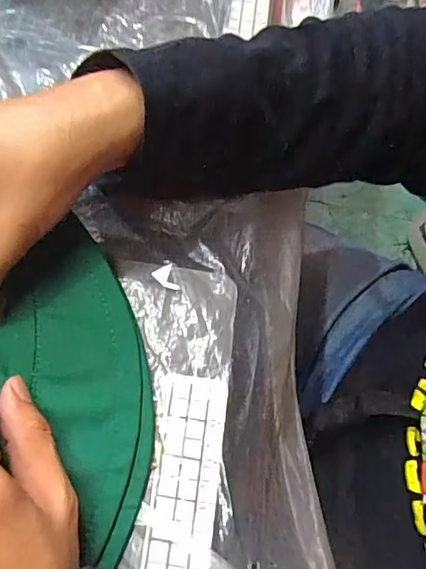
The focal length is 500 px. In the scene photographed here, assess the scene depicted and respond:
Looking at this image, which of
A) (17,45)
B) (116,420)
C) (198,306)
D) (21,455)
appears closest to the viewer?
(21,455)

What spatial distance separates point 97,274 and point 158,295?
0.119 feet

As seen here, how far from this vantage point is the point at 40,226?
228 millimetres

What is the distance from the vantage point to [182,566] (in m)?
0.228

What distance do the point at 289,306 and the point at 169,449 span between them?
0.389ft

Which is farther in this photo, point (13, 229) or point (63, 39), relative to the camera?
point (63, 39)

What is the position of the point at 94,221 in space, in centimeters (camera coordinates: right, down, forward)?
(-7.4, -3.8, 30.4)

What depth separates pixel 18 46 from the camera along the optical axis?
0.349m

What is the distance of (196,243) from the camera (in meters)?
0.303

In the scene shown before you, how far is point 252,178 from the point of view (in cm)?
31.3

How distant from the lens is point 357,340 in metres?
0.489

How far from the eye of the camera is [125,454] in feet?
0.779

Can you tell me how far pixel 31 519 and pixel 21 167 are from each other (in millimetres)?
146

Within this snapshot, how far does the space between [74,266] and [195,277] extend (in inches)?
2.75

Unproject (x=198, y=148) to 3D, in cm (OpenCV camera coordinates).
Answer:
(-1.0, -7.6, 29.2)

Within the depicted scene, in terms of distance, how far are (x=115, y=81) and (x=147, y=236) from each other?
97 millimetres

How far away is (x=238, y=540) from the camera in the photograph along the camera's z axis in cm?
23.7

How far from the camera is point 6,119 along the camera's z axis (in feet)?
0.711

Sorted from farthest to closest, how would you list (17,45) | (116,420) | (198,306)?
(17,45), (198,306), (116,420)

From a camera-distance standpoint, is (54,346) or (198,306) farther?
(198,306)

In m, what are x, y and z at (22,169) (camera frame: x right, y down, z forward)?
(-0.084, -0.050, 0.216)

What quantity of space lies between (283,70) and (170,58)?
0.061 metres

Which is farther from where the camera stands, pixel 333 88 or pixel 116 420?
pixel 333 88
